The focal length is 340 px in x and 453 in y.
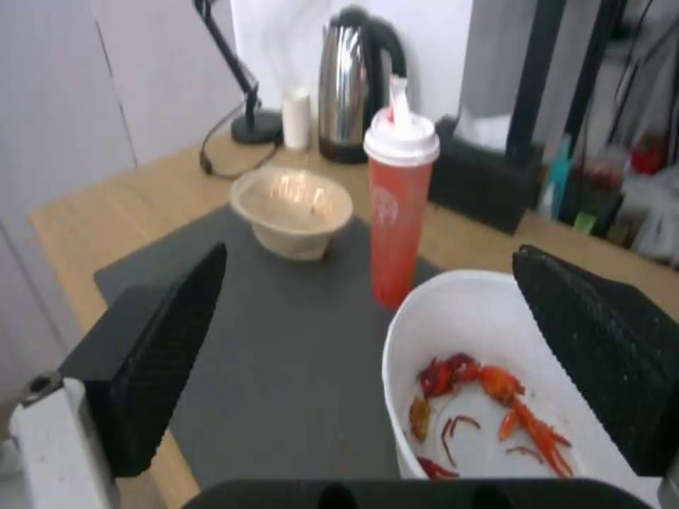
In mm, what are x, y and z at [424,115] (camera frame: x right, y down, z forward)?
(192, -234, 786)

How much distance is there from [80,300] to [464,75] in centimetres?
75.9

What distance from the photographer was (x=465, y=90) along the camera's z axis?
74.6 cm

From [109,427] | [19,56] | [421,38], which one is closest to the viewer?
[109,427]

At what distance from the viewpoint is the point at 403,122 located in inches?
16.69

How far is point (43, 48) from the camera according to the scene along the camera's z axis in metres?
0.938

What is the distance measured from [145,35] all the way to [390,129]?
98.4 centimetres

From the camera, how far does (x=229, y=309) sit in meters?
0.504

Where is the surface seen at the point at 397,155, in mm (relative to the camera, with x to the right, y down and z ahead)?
(69, -86, 409)

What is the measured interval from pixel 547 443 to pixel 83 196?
0.878 m

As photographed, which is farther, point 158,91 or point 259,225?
point 158,91

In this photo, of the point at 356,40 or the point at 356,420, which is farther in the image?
the point at 356,40

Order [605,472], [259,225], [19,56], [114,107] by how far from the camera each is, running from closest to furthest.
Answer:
[605,472] < [259,225] < [19,56] < [114,107]

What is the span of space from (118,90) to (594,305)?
4.220 ft

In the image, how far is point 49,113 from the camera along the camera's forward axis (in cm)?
99.0

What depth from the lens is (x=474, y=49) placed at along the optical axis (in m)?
0.725

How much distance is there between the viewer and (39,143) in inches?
39.34

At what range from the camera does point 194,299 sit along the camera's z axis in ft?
0.313

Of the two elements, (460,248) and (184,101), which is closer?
(460,248)

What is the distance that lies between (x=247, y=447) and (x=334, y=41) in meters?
0.644

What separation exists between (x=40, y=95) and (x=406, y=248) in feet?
3.650

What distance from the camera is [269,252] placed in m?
0.610

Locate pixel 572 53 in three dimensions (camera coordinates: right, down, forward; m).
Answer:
(0.705, -0.451, 1.033)
